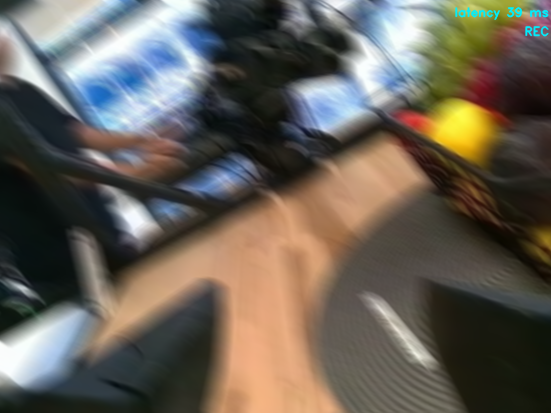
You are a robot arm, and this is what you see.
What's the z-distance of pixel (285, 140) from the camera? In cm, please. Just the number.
74.2
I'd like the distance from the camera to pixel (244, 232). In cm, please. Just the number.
68.4
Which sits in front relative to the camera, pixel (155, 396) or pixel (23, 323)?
pixel (155, 396)
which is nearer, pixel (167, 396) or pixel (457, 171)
pixel (167, 396)
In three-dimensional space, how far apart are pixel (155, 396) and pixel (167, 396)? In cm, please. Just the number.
0.5
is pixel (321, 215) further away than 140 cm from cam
no
